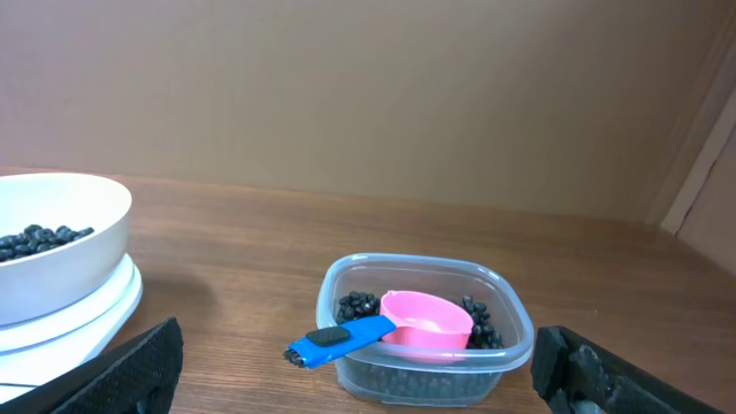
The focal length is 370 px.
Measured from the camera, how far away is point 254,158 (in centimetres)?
61.5

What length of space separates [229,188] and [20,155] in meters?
0.36

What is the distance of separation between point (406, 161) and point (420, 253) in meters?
0.18

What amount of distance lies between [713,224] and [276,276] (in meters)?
0.66

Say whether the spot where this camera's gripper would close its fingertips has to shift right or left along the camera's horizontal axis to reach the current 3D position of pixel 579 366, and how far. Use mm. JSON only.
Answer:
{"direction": "right", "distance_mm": 46}

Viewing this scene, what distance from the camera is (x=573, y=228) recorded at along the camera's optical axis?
0.61 meters

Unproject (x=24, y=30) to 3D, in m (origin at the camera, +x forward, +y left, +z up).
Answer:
(0.533, 0.489, 0.253)

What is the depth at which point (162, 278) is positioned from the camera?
394mm

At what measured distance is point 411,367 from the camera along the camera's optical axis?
24.0cm

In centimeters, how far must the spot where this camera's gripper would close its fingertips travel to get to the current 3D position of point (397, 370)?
17.3

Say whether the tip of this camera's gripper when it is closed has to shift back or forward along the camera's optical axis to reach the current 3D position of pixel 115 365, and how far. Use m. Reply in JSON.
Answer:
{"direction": "back", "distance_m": 0.025}

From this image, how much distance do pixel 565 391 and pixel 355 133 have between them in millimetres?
539

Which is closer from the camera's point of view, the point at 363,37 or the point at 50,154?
the point at 363,37

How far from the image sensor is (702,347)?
1.251ft

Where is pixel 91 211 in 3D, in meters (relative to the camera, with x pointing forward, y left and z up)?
(0.368, 0.272, -0.005)

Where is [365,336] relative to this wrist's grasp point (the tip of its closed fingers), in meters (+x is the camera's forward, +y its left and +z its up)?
(0.141, -0.001, -0.047)

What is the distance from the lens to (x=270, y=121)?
58.9cm

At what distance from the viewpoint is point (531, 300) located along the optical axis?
0.42 meters

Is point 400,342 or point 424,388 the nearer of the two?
point 424,388

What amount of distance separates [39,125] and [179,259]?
1.309ft

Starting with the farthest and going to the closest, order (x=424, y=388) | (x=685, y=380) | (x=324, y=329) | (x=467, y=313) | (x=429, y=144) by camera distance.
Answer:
1. (x=429, y=144)
2. (x=685, y=380)
3. (x=467, y=313)
4. (x=424, y=388)
5. (x=324, y=329)

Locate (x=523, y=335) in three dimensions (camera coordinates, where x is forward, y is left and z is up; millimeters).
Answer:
(266, -114, -92)

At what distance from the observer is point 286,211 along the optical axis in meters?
0.56

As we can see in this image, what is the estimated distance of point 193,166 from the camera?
62.2 cm

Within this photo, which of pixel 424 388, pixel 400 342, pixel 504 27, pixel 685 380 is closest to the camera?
pixel 424 388

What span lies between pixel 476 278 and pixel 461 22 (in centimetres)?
37.9

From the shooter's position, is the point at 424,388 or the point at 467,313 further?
the point at 467,313
